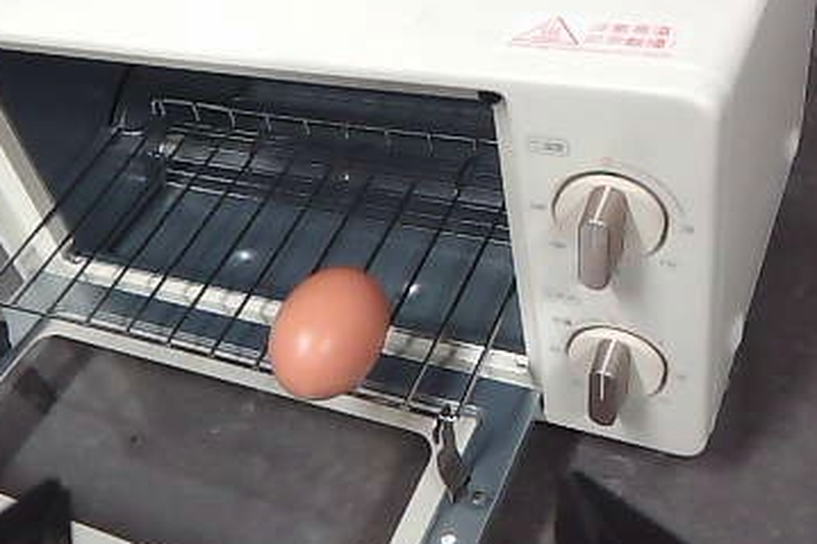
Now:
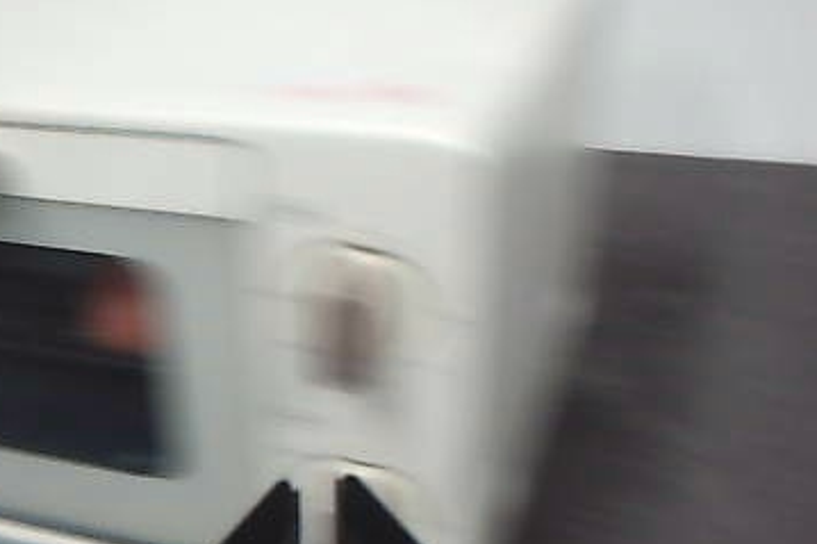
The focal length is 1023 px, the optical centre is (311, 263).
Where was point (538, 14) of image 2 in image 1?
out of view
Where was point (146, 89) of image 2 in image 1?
[415, 40]
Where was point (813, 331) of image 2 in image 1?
out of view
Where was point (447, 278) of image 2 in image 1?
[693, 200]
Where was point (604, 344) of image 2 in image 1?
out of view
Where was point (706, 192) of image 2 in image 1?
out of view
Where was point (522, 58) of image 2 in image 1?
out of view
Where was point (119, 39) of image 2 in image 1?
out of view
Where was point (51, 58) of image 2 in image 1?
out of view
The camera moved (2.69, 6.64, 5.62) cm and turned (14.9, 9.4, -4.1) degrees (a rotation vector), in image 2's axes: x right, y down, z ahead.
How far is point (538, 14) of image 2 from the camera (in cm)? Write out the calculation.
In image 1: out of view, so can't triangulate
Estimated depth ≈ 33.4 cm
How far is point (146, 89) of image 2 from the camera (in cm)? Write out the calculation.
In image 1: (415, 40)
Lens distortion: small
Corrected for the turn = (415, 40) rotated by (-14.9, -9.4, 4.1) degrees = (251, 312)
Parallax in y = 312 − 89 = 223 px
Pixels from centre = 312 − 263 = 49 px
Depth = (focal length × move down − pixels from centre × move ahead) ÷ parallax = (1023 × 6.64 − 49 × 5.62) ÷ 223 = (6792.72 − 275.38) ÷ 223 = 6517.34 ÷ 223 = 29.2 cm
